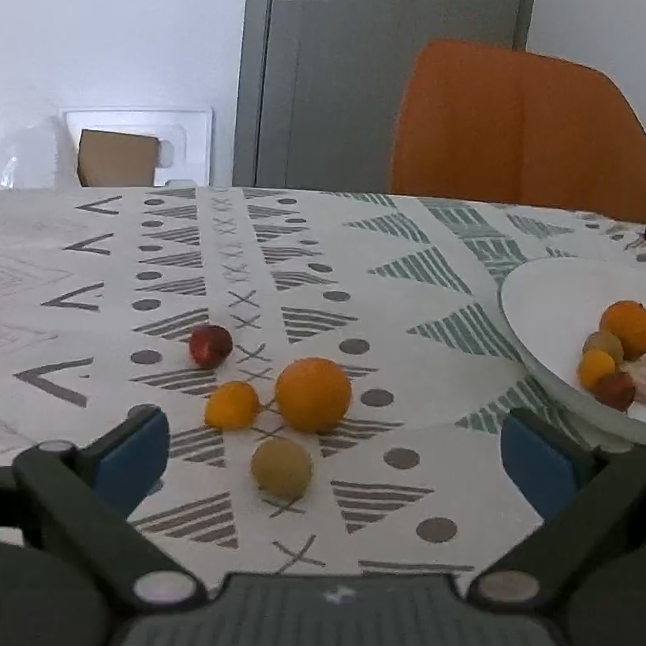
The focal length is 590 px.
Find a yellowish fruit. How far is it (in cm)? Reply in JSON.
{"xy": [311, 392], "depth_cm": 28.3}
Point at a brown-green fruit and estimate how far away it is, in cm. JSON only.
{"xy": [280, 464], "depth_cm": 24.6}
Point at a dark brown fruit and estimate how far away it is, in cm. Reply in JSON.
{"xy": [617, 389], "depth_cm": 31.0}
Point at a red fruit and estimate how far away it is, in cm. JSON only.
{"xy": [210, 342], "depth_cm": 32.1}
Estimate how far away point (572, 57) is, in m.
1.50
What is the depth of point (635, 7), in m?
1.20
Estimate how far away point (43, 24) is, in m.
1.45
